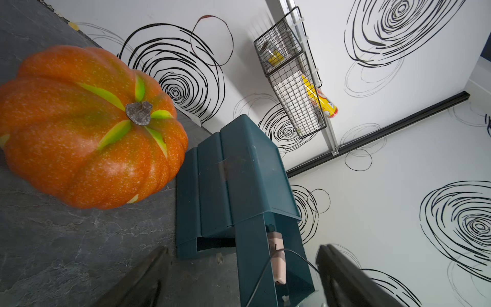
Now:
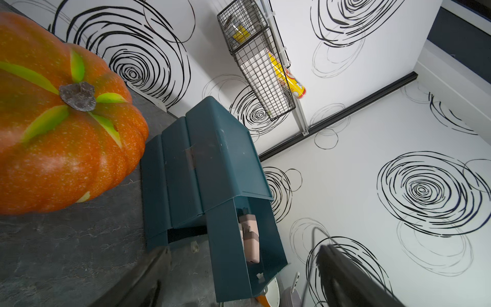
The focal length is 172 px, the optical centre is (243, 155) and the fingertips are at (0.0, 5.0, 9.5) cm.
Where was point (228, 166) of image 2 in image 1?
[259, 182]
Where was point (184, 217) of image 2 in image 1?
[213, 227]
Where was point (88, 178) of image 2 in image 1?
[140, 182]
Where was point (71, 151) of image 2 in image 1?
[131, 158]
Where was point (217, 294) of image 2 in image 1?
out of view
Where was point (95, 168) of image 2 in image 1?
[145, 174]
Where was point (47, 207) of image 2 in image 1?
[106, 204]
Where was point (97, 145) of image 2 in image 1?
[149, 154]
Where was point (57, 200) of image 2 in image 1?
[114, 200]
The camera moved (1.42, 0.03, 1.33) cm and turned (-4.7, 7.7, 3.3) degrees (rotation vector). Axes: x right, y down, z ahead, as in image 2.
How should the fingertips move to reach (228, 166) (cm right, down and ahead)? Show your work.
Same point in image 1: (259, 182)
Lens distortion: small
Without the rotation = (259, 182) rotated by (4.7, -7.7, -3.3) degrees = (237, 167)
Parallax in x = 237 - 228 = 9 px, too small to triangulate
Depth by eye ~ 28.5 cm
Right of the camera = (x - centre x) * depth / focal length = (228 - 243) * 28.5 / 172 = -2.5 cm
Down from the camera = (y - centre y) * depth / focal length = (166 - 155) * 28.5 / 172 = 1.8 cm
From the fingertips = (right, down, depth) - fingertips = (-2.5, 1.8, 28.5) - (0.0, 5.0, 9.5) = (-2.5, -3.2, 19.0) cm
Is that point where the fingertips would close? no
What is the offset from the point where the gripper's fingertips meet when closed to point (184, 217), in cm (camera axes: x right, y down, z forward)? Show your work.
Same point in image 1: (213, 227)
Lens distortion: small
Without the rotation = (213, 227) rotated by (4.7, -7.7, -3.3) degrees = (194, 215)
Parallax in x = 194 - 184 = 10 px
Pixels from centre = 194 - 243 = -49 px
Depth = (focal length * move right - pixels from centre * move ahead) / parallax = (172 * 1.42 - (-49) * 1.33) / 10 = (244.24 - (-65.17)) / 10 = 309.41 / 10 = 30.9 cm
Right of the camera ~ -10.7 cm
Down from the camera ~ 10.5 cm
From the fingertips = (right, down, depth) - fingertips = (-10.7, 10.5, 30.9) - (0.0, 5.0, 9.5) = (-10.7, 5.5, 21.4) cm
Is that point where the fingertips would close? no
